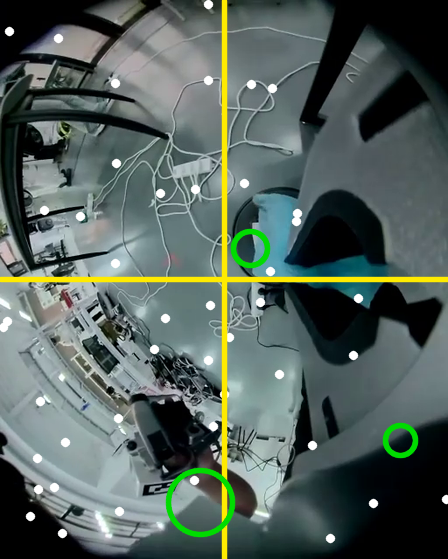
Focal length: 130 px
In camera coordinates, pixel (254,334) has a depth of 77.9cm.
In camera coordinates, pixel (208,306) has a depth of 82.7cm.
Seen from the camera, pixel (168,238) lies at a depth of 72.6cm.
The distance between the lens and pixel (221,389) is 137.4cm.
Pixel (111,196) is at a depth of 76.2cm.
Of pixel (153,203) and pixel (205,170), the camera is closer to pixel (205,170).
